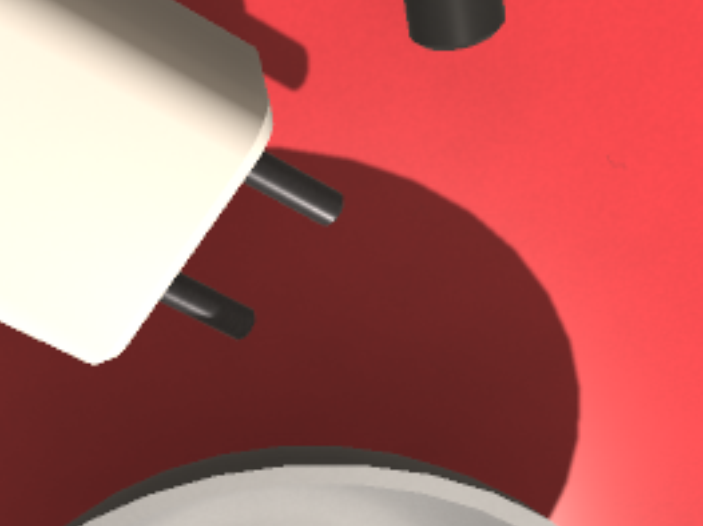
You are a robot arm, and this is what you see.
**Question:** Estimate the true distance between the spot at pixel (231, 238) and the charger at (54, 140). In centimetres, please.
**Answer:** Approx. 4.1 cm.

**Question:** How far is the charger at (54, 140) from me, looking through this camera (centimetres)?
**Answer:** Approx. 13.1 cm.

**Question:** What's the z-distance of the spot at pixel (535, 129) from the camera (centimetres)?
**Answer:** Approx. 16.7 cm.

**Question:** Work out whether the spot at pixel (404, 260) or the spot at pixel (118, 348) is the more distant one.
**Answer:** The spot at pixel (404, 260).

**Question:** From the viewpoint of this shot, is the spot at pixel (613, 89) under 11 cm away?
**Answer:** Nope.

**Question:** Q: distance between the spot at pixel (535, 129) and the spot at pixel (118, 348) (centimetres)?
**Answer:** Approx. 6.0 cm.

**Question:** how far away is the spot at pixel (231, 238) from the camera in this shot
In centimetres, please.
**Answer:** Approx. 16.8 cm.

